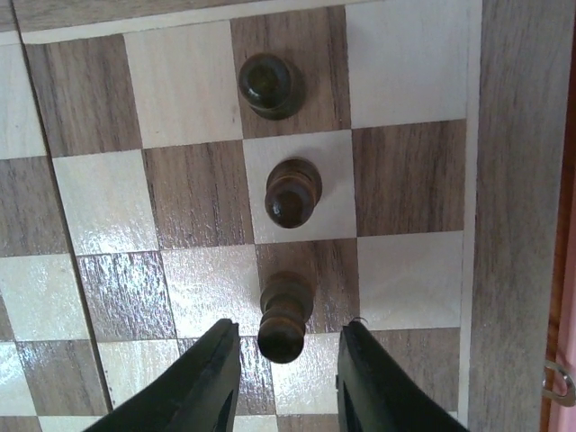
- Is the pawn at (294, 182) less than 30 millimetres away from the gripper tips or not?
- nope
